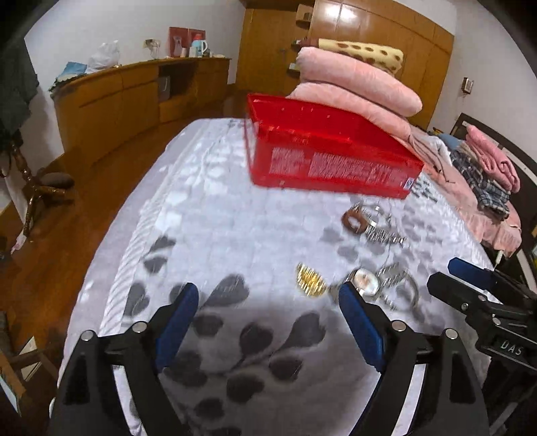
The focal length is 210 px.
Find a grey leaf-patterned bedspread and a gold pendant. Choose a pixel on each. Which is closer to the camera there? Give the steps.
Grey leaf-patterned bedspread: pixel (269, 359), depth ≈ 10.6 cm
Gold pendant: pixel (310, 280), depth ≈ 14.9 cm
Comparison: 10.6 < 14.9
Closer: grey leaf-patterned bedspread
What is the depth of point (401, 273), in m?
0.169
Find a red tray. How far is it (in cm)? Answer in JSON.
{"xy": [299, 144], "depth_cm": 19.2}
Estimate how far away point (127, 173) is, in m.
1.001
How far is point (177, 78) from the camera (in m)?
1.579
